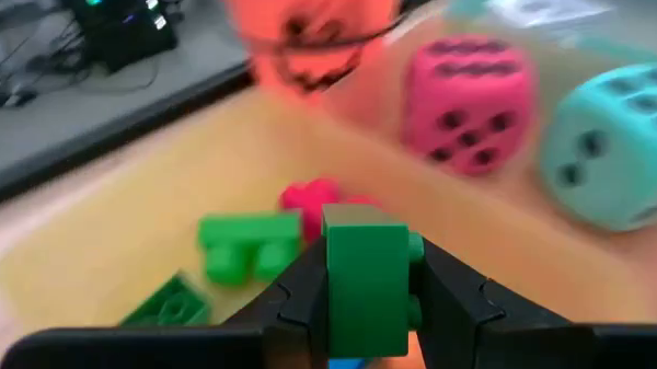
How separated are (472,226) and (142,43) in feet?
8.039

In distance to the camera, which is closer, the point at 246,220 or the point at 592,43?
the point at 246,220

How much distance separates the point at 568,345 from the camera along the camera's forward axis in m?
0.039

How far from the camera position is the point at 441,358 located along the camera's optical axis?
7.5 centimetres

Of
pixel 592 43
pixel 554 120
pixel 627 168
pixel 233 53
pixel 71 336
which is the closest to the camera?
pixel 71 336

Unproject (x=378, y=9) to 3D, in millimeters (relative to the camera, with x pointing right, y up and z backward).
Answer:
(35, 125, -252)

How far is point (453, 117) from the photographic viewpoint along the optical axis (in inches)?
9.35

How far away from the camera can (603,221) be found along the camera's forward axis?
0.226 meters

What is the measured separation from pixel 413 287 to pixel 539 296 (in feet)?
0.519

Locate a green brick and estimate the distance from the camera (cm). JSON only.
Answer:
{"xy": [365, 280], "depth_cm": 8.4}

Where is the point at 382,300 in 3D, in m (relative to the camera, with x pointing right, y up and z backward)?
(0.013, -0.027, -0.084)

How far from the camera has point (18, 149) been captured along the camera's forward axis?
5.657ft

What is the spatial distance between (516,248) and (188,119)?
0.994 feet

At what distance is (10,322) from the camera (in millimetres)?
222

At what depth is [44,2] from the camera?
7.236 feet

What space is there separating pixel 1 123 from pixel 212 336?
2.505 meters

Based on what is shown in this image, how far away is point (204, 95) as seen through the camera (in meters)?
0.354

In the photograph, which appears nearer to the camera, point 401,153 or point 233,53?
point 401,153
